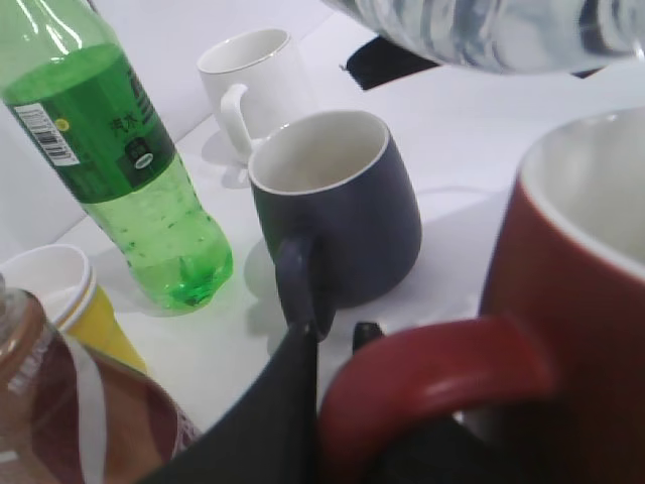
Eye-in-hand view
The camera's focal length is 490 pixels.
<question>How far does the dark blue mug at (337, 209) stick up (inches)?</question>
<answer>It stands 3.3 inches high.</answer>
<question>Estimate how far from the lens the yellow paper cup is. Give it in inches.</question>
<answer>Maybe 10.3 inches.</answer>
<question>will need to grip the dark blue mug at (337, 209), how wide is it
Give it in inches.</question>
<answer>Around 3.2 inches, I'd say.</answer>
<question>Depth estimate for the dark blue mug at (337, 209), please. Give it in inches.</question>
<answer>9.3 inches from the camera.</answer>
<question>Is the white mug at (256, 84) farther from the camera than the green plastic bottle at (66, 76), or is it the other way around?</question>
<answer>Probably the white mug.</answer>
